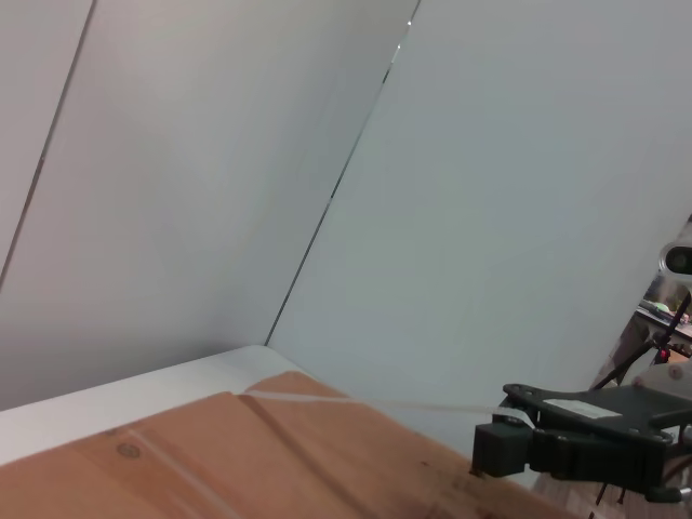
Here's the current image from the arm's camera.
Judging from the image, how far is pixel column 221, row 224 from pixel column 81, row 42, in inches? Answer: 10.8 inches
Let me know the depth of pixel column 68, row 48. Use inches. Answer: 21.5 inches
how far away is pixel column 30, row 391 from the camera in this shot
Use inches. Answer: 27.2 inches
